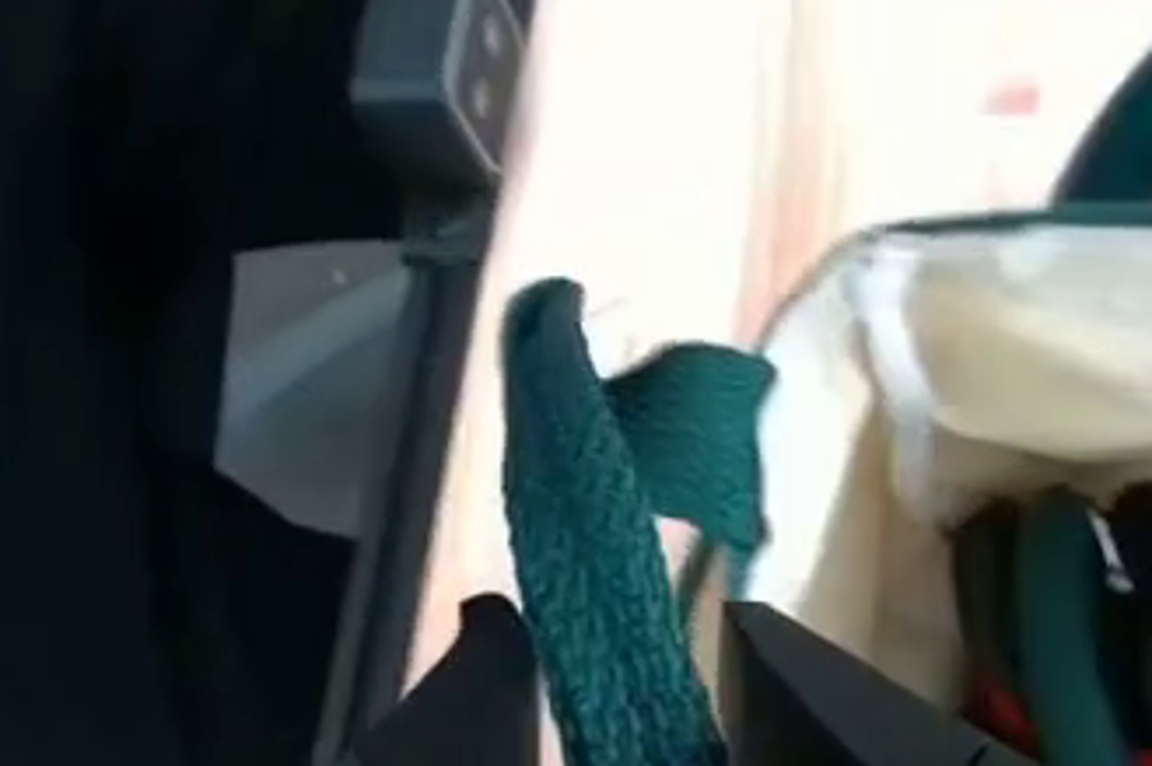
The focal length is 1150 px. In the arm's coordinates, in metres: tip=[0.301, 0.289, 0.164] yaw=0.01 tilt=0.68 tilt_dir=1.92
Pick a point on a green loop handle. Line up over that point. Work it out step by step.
Green loop handle: pixel (604, 603)
Spot straight below the gripper: (650, 662)
Gap right in the image ~ -0.002 m
Gap up in the image ~ 0.004 m
Image right, in the arm's axes = (cos(yaw), sin(yaw)) = (cos(0.01), sin(0.01)) = (1.000, 0.010)
Image up, in the arm's axes = (-sin(yaw), cos(yaw)) = (-0.010, 1.000)
Move = gap right * image right + gap up * image up = -0.002 * (1.000, 0.010) + 0.004 * (-0.010, 1.000) = (-0.002, 0.004) m
Target = tip + move = (0.301, 0.289) + (-0.002, 0.004) = (0.299, 0.293) m
Distance to move = sqrt((-0.002)**2 + 0.004**2) = 0.004 m
Lined up already (within 0.02 m)? 0.004 < 0.02, so yes
